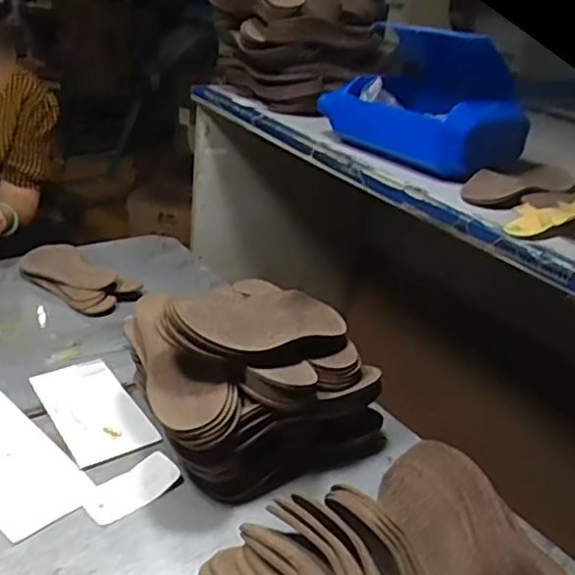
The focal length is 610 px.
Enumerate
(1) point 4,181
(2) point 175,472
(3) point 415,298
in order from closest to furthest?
(2) point 175,472 → (1) point 4,181 → (3) point 415,298

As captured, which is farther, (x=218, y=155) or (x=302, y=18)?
(x=218, y=155)

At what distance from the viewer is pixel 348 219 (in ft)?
4.953

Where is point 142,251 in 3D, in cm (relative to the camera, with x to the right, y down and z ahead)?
(-29.2, -7.2, 122.5)

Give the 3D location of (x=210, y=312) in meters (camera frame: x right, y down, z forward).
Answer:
(-0.086, 0.028, 0.676)

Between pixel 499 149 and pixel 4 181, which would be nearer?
pixel 499 149

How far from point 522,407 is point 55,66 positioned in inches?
84.86

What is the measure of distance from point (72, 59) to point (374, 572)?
2.408 metres

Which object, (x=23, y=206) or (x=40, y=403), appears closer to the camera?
(x=40, y=403)

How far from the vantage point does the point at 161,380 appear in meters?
0.666

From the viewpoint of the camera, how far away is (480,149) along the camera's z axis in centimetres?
73.2

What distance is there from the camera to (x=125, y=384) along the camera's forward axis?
840mm

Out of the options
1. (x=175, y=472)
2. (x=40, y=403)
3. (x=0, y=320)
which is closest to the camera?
(x=175, y=472)

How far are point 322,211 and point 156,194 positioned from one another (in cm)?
71.4

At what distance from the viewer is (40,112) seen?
1.214m

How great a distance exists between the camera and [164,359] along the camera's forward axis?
2.240ft

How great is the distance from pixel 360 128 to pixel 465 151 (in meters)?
0.180

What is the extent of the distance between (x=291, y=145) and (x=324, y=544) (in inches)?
22.94

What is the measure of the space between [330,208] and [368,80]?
66.2 cm

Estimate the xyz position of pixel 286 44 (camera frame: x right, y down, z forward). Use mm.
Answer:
(-2, -395, 988)

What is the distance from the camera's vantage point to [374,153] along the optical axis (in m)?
0.856

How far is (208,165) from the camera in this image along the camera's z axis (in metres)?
1.285

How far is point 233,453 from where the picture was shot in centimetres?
64.9
